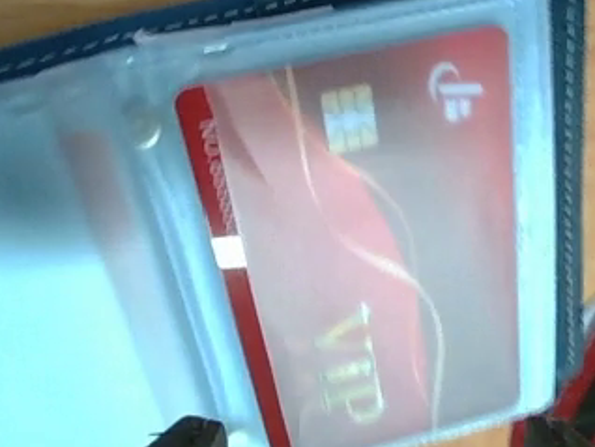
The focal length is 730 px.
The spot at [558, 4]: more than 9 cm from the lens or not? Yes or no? yes
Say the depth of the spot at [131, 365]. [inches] The spot at [131, 365] sits about 5.2 in away.
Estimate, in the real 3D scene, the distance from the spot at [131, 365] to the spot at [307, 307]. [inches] It's about 1.3 in.
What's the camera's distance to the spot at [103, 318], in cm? The camera is 12.5 cm from the spot at [103, 318].
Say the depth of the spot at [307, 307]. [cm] Roughly 13.3 cm.
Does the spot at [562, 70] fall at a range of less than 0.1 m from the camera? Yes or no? no
